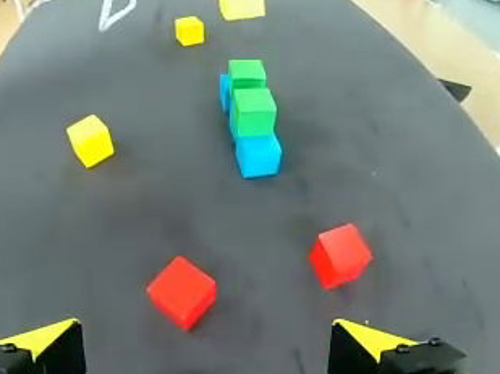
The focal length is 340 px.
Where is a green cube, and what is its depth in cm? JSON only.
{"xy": [253, 107], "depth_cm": 25.7}
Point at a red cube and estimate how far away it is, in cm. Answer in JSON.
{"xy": [182, 290], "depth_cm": 19.8}
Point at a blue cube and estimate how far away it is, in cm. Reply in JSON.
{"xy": [258, 153], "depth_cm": 27.1}
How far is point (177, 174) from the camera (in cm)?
29.2
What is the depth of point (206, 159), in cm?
30.3
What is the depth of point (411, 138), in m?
0.332
